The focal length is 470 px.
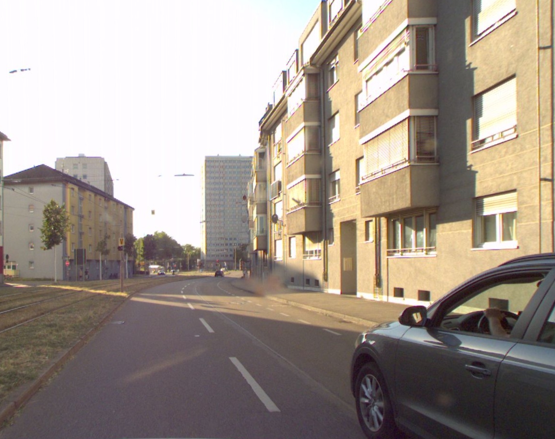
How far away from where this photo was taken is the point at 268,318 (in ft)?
44.0

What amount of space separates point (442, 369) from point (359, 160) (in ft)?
62.3

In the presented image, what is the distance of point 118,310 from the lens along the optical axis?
49.6ft

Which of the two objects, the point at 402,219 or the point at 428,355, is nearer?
the point at 428,355

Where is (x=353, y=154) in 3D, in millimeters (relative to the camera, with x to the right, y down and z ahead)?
(2899, -2690, 22043)

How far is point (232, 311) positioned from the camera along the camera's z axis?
15.5 metres

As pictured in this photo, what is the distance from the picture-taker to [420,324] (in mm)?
3683

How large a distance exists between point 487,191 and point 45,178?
209 feet

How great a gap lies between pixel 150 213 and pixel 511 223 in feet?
83.6

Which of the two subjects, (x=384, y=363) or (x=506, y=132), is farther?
(x=506, y=132)

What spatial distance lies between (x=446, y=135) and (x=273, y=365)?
1083 centimetres

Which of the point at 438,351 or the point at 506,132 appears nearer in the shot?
the point at 438,351

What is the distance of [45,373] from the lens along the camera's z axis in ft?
17.9

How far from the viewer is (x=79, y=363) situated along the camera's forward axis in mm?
6625

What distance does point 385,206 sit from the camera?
677 inches

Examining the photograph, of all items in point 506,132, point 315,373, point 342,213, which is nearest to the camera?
point 315,373

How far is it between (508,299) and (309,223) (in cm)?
2254

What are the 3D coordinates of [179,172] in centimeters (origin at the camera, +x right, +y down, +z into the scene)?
(-773, -361, 3580)

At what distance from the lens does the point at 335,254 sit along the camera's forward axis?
2403cm

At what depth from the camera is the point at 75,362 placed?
671 centimetres

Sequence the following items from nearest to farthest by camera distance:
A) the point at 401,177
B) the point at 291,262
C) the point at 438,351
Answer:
1. the point at 438,351
2. the point at 401,177
3. the point at 291,262

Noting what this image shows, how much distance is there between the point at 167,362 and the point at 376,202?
12139 mm

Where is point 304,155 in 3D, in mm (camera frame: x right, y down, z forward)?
(1056, -3252, 26018)
